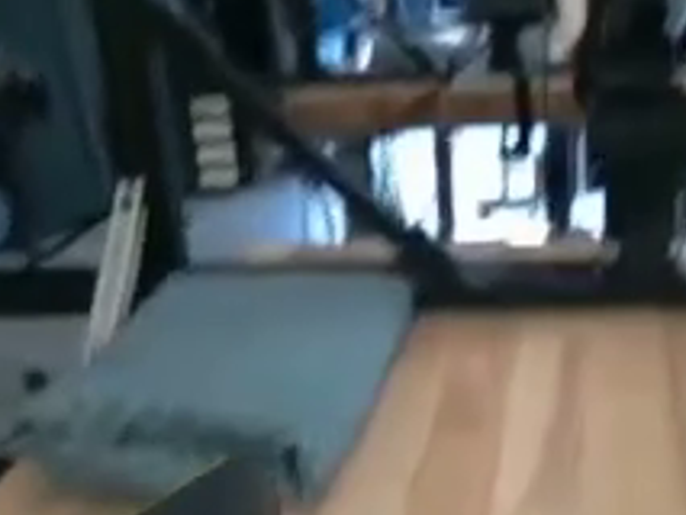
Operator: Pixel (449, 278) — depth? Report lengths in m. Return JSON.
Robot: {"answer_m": 0.69}
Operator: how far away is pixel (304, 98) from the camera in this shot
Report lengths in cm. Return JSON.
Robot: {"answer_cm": 144}
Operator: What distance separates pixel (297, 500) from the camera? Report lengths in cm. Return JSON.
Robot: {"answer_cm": 49}
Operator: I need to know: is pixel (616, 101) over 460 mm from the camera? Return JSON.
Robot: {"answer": true}
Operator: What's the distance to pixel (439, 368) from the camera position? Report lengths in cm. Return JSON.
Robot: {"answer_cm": 61}
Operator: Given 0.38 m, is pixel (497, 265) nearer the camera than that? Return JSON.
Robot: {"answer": false}
